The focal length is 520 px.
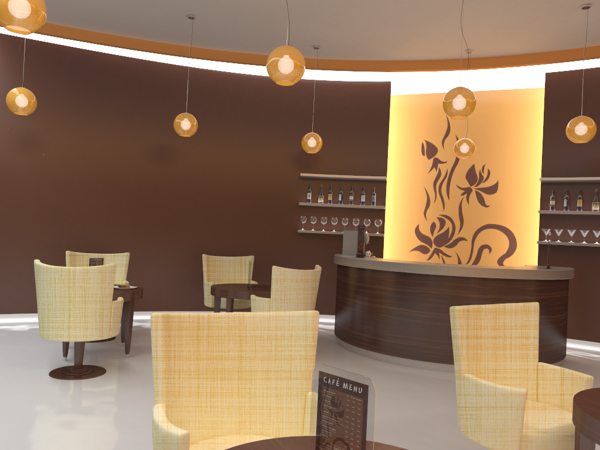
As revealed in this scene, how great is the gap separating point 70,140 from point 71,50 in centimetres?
126

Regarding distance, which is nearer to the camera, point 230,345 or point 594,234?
point 230,345

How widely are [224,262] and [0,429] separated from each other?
4084 mm

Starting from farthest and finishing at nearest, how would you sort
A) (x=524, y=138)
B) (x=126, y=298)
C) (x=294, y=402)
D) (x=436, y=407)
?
(x=524, y=138), (x=126, y=298), (x=436, y=407), (x=294, y=402)

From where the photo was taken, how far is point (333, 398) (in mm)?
1338

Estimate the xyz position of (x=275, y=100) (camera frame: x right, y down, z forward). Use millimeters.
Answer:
(-383, -1959, 8174)

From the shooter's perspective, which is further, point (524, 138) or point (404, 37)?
point (524, 138)

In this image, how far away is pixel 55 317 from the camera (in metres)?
4.38

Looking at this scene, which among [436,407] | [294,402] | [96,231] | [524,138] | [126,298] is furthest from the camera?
[524,138]

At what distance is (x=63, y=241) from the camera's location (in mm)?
7201

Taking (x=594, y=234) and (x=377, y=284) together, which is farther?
(x=594, y=234)

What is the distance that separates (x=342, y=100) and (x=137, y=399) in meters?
5.66

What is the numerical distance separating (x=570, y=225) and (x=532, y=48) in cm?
245

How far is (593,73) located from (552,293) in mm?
3422

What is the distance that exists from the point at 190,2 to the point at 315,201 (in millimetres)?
3444

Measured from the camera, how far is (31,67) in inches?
276

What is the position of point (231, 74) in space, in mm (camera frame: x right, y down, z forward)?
(-1066, -2328, 8048)

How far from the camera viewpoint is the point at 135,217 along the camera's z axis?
7.60m

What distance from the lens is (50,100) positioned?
7119 mm

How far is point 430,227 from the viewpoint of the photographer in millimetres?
8600

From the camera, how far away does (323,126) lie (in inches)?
324

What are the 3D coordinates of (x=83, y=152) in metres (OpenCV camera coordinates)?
(-3.04, -1.02, 7.30)

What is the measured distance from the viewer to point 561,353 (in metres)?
5.76
